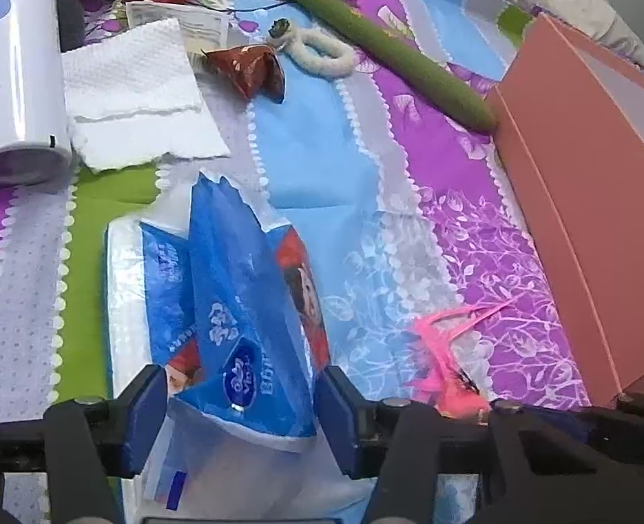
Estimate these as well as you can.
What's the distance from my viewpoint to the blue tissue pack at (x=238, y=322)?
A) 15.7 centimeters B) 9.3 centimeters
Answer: A
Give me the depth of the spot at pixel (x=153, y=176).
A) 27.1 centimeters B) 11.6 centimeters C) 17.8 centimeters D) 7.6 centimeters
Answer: A
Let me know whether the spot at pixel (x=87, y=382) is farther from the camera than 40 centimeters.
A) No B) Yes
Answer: A
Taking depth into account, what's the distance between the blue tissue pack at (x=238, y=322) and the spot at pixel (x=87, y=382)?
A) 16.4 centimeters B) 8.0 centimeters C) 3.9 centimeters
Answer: B
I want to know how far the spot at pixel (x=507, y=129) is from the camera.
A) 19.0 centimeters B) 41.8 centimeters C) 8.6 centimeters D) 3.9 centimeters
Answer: B
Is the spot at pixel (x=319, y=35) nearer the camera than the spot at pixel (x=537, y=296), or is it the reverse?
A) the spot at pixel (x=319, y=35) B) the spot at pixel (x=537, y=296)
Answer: B
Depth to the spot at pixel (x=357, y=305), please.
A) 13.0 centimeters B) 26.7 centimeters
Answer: B
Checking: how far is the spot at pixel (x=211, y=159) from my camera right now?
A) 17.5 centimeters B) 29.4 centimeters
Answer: B
